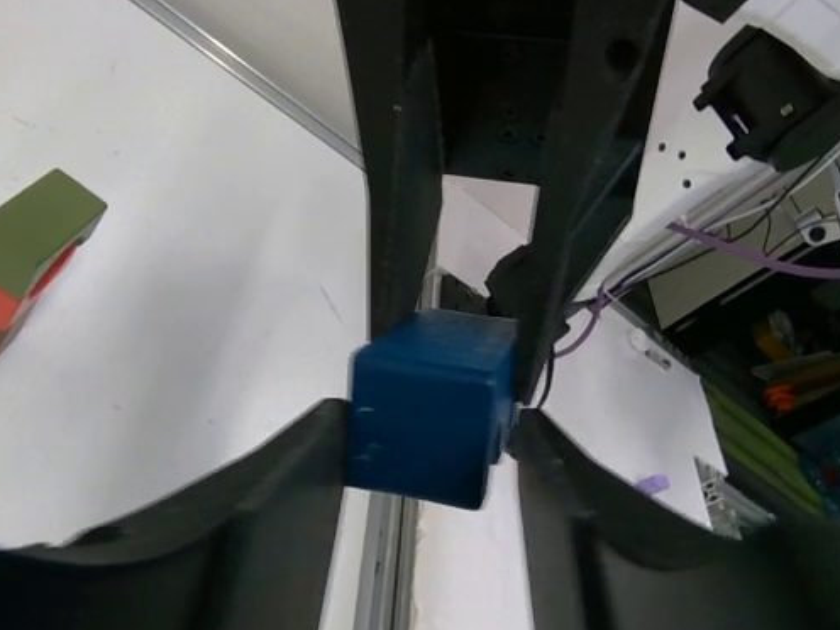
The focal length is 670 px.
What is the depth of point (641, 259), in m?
0.892
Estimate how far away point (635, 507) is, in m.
0.088
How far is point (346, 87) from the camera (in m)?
0.789
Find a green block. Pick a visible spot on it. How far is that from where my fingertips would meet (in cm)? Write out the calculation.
Where the fingertips would meet: at (428, 417), depth ≈ 14.9 cm
Green block: at (17, 243), depth ≈ 29.7 cm
Ahead = object depth − fingertip depth = 29.7 − 14.9 = 14.8 cm
Right of the fingertips ≈ -19.1 cm
Down from the fingertips ≈ -6.2 cm
Total distance = √(ahead² + right² + down²) = √(14.8² + (-19.1)² + (-6.2)²) = 24.9 cm
